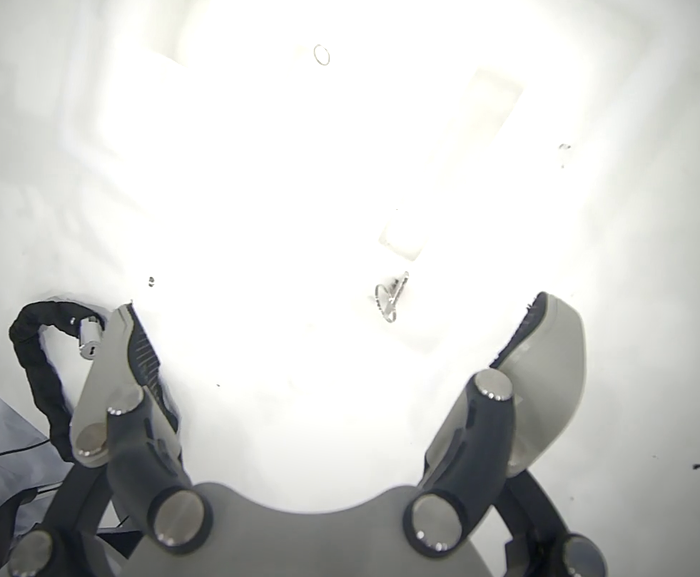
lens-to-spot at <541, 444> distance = 81 mm
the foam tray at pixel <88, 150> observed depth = 217 mm
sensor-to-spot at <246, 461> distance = 302 mm
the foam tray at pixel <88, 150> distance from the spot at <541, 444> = 299 mm
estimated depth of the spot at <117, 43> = 195 mm
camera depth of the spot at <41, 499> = 626 mm
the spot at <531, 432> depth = 82 mm
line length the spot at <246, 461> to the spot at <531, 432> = 288 mm
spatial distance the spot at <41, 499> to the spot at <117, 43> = 900 mm
